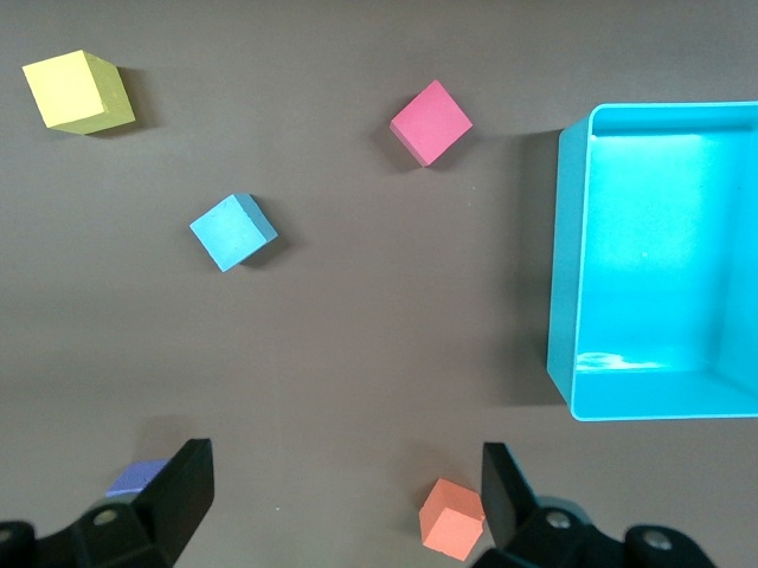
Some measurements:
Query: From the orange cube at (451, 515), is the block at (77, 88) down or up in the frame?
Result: up
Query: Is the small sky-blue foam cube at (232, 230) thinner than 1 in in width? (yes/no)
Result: no
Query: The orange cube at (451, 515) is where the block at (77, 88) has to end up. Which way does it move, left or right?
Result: right
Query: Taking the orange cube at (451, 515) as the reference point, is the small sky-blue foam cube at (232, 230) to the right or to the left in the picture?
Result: left
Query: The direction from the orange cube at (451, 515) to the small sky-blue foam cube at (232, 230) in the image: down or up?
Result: up
